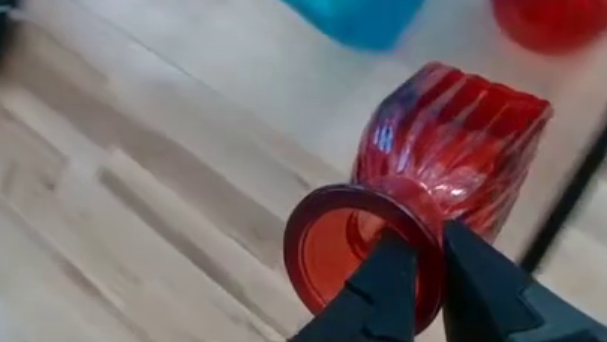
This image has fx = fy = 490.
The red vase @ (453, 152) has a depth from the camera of 124 mm.
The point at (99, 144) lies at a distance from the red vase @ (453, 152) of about 505 mm.
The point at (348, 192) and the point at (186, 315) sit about 433 mm from each other.
